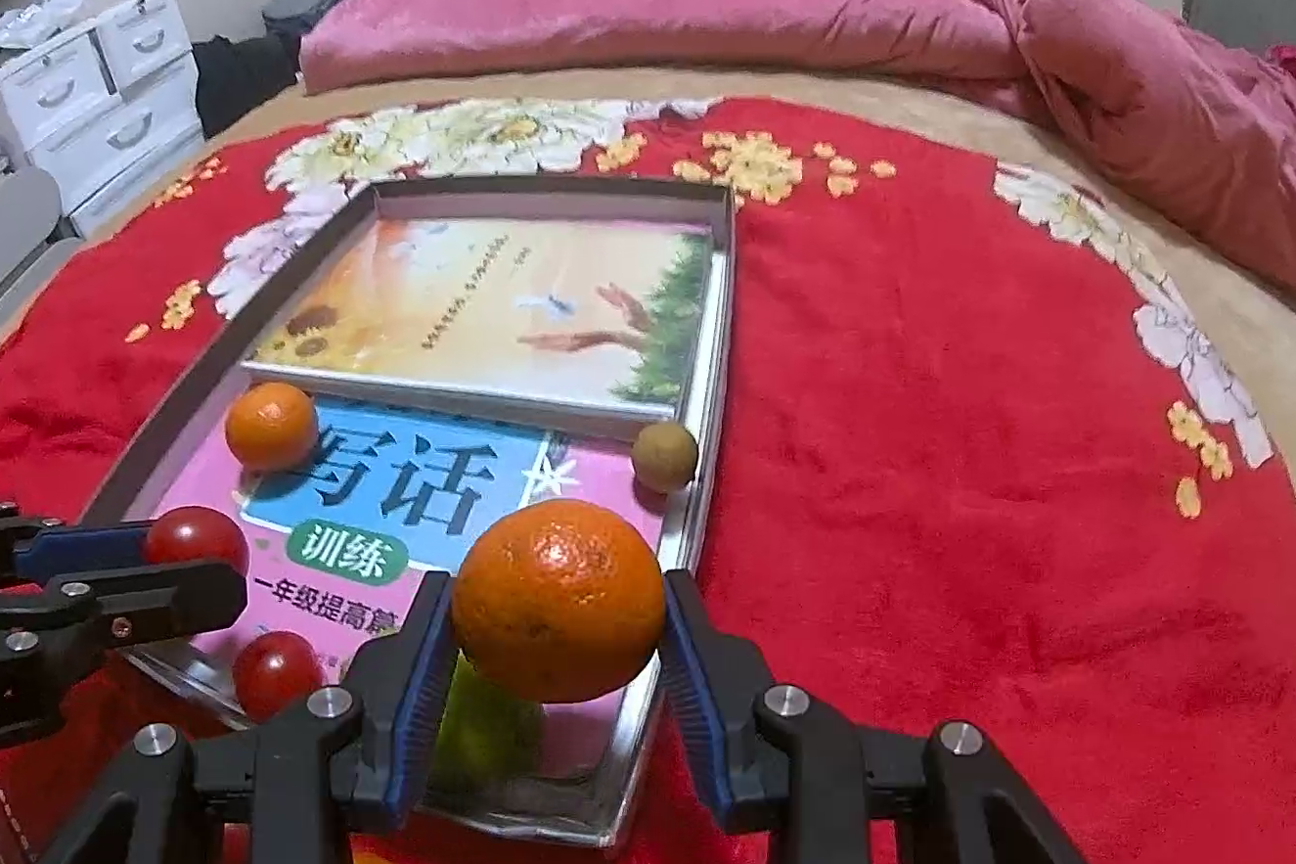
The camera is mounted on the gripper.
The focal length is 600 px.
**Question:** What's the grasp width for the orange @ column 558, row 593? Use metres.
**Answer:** 0.038

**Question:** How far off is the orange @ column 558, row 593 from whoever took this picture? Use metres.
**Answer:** 0.098

